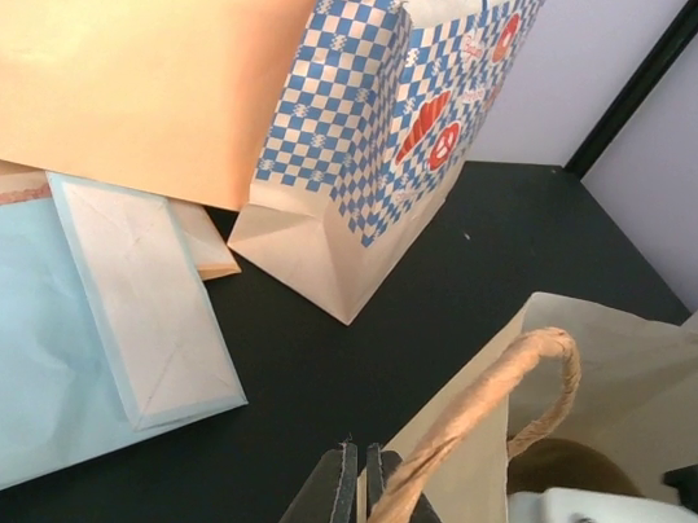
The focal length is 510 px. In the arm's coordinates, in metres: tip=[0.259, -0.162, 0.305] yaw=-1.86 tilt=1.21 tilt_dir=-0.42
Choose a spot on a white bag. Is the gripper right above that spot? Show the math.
White bag: at (385, 104)
Where the gripper would land: below the image
Error right in the image: about 0.038 m
Error up in the image: about 0.313 m
Image right, in the arm's axes = (cos(yaw), sin(yaw)) = (cos(-1.86), sin(-1.86)) = (-0.285, -0.958)
Image up, in the arm's axes = (-sin(yaw), cos(yaw)) = (0.958, -0.285)
Move = error right * image right + error up * image up = 0.038 * (-0.285, -0.958) + 0.313 * (0.958, -0.285) = (0.289, -0.126) m
Target = tip + move = (0.259, -0.162) + (0.289, -0.126) = (0.548, -0.288) m
Distance to move = sqrt(0.289^2 + (-0.126)^2) = 0.315 m
Lined up (within 0.02 m)? 0.315 >= 0.02, so no
